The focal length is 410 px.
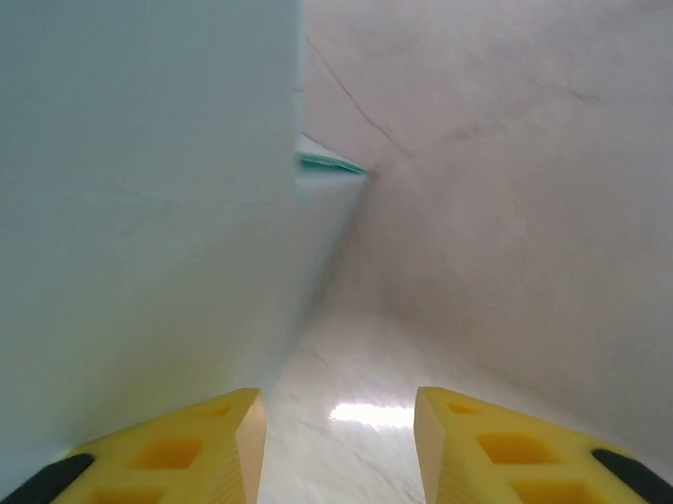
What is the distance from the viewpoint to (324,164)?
0.117 metres

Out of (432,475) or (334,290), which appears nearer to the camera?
(432,475)

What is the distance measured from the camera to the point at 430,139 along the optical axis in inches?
4.04

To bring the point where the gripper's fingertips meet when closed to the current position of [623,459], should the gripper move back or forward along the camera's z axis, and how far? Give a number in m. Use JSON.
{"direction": "back", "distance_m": 0.033}

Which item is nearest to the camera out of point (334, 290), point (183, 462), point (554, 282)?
point (183, 462)

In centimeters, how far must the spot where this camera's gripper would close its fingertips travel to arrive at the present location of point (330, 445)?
4.2

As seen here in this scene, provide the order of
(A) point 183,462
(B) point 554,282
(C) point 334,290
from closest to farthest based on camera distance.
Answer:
1. (A) point 183,462
2. (B) point 554,282
3. (C) point 334,290

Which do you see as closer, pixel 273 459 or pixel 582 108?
pixel 582 108

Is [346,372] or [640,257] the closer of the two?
[640,257]

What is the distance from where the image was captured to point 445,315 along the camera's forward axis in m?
0.106

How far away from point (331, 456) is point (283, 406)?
2.2 centimetres

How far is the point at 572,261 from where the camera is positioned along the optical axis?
0.297 ft

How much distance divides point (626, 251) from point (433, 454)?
58mm

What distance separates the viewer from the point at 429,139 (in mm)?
103

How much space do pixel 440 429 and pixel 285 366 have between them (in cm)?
6.9

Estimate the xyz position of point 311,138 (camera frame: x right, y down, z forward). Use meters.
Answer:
(-0.006, -0.033, 0.119)

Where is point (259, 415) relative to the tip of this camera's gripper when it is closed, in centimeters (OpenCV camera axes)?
(-1.7, 0.0, -0.5)

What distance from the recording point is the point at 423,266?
0.107 m

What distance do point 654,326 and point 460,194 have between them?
49 mm

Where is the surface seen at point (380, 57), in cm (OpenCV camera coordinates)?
(1.3, -5.1, 10.6)

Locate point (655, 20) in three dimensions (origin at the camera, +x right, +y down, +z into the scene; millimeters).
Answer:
(63, -45, 79)

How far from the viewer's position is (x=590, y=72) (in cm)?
8.5

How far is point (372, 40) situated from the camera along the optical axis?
107mm

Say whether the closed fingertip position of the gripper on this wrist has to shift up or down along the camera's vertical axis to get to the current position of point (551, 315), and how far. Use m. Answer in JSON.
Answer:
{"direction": "up", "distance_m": 0.021}

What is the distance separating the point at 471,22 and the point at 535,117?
2.7cm

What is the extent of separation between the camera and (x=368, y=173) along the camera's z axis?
0.111 metres

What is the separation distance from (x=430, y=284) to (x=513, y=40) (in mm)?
59
